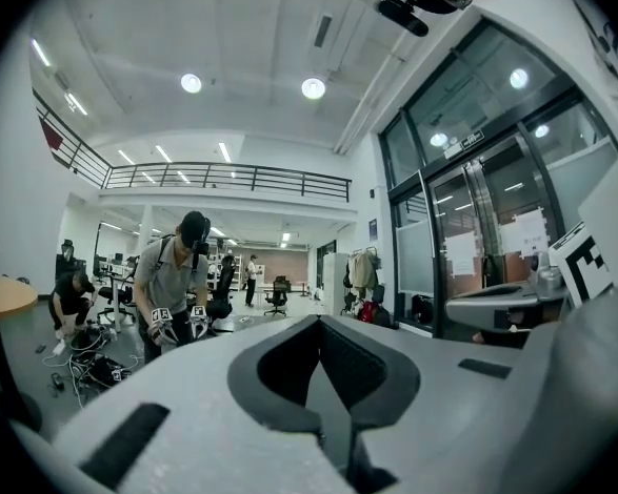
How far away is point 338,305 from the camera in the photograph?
4111 mm

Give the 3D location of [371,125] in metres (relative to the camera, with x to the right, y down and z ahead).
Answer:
(1.609, -3.190, 3.329)

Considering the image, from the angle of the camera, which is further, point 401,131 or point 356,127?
point 356,127

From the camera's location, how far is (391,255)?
2.993 metres

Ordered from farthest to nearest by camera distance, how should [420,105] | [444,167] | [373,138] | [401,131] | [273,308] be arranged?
[273,308] > [373,138] > [401,131] > [420,105] > [444,167]

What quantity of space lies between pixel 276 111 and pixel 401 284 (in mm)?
5421

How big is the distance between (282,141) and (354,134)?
219.2 centimetres

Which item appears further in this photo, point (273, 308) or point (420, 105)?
point (273, 308)

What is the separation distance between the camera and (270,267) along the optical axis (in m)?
7.113

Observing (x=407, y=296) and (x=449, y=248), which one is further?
(x=407, y=296)

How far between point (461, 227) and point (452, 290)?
0.915m

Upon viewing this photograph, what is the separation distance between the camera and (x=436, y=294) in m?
1.976

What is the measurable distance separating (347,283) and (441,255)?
222.2 centimetres

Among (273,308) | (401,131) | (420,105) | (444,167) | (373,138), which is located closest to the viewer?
(444,167)

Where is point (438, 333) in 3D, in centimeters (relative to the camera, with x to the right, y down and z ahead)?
(194.3, 135.8, 183.5)

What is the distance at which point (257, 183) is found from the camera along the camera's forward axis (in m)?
3.957

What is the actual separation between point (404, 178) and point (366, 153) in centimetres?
131.5

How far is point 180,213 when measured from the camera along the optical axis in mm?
3797

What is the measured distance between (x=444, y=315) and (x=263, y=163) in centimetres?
529.0

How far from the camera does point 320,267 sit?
694.4 cm

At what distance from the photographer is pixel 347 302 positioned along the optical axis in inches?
139.48

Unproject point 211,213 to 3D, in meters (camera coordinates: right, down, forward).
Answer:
(-2.662, -0.873, 3.897)

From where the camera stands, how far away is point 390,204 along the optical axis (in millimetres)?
3165
